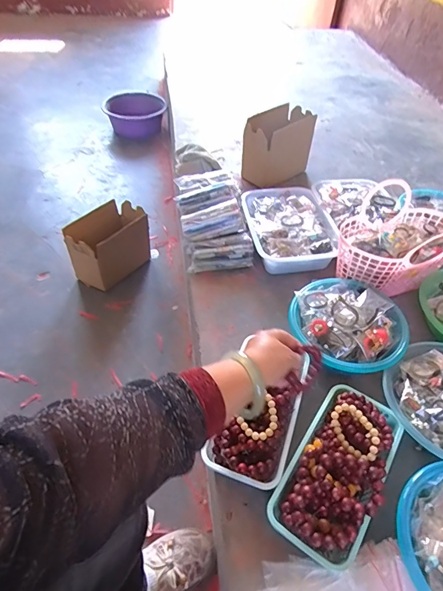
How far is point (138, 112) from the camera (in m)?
1.595
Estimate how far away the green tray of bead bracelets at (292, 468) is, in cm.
58.5
